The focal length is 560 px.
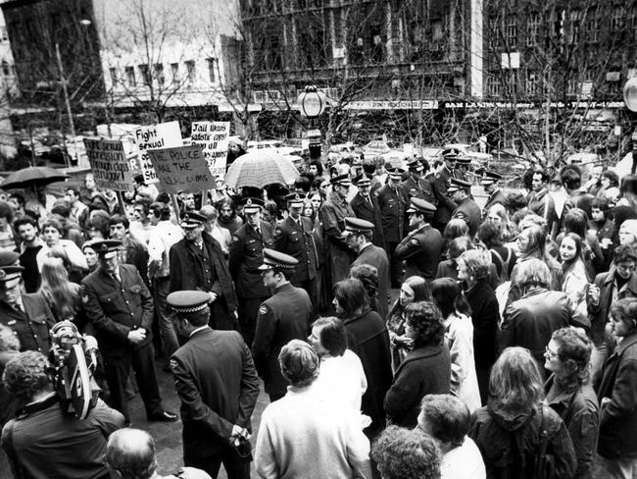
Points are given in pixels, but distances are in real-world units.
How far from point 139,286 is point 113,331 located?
1.90 ft

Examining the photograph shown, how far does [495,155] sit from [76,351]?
1513cm

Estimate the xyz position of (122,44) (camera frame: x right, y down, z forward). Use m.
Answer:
(-11.72, -11.67, 33.38)

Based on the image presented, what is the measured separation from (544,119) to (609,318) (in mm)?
8573

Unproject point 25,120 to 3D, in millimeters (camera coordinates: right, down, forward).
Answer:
(-14988, -6101, 28516)

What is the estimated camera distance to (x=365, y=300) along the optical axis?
14.9 feet

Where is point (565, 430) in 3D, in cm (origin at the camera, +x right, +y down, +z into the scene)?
(143, 110, 322)

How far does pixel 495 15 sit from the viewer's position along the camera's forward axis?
13156mm

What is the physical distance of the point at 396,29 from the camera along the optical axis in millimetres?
24781

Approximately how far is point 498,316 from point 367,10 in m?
23.9

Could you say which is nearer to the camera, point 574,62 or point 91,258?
point 91,258

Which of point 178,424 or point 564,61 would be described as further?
point 564,61

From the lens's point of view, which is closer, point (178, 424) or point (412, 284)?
point (412, 284)

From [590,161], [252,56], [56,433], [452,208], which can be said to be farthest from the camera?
[252,56]

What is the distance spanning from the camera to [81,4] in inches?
1524

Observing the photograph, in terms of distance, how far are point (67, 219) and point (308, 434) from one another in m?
7.23

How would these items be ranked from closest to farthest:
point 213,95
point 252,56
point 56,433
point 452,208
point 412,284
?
point 56,433 → point 412,284 → point 452,208 → point 252,56 → point 213,95

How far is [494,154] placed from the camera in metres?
16.5

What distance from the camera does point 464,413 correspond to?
9.49 ft

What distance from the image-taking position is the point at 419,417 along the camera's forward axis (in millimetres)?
2984

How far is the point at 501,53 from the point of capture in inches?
562

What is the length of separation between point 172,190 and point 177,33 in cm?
2580

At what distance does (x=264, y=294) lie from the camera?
24.4ft
